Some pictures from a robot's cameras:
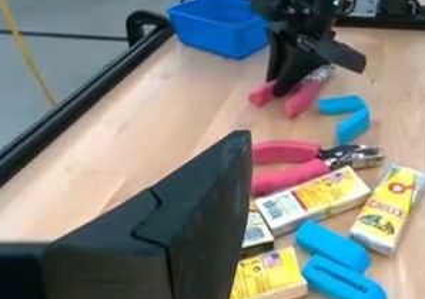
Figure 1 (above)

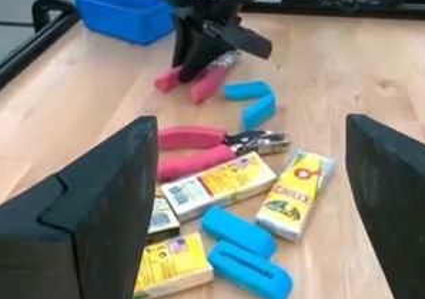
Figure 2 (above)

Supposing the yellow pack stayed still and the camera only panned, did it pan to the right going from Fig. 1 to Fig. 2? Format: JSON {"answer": "yes"}
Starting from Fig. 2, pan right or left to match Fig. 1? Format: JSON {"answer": "left"}
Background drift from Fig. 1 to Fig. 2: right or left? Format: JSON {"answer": "left"}
